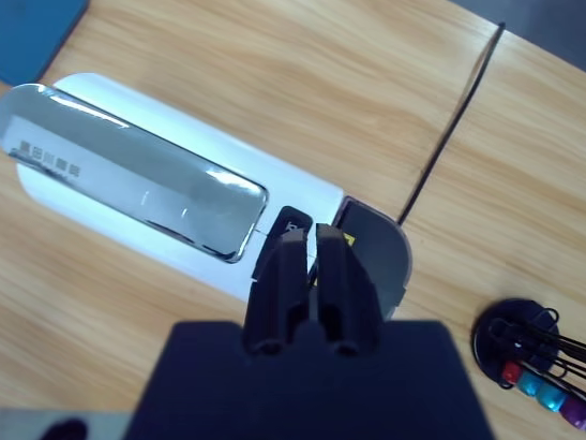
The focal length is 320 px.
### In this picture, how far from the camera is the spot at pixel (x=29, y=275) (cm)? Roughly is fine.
approximately 42 centimetres

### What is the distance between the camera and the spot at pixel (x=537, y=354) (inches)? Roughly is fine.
approximately 14 inches

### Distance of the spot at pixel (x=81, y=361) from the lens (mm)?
approximately 407 millimetres

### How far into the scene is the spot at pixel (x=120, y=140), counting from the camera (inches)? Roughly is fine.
approximately 8 inches

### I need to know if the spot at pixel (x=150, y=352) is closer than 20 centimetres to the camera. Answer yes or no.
no

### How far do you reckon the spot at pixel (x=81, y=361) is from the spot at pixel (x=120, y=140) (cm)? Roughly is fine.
approximately 35 centimetres

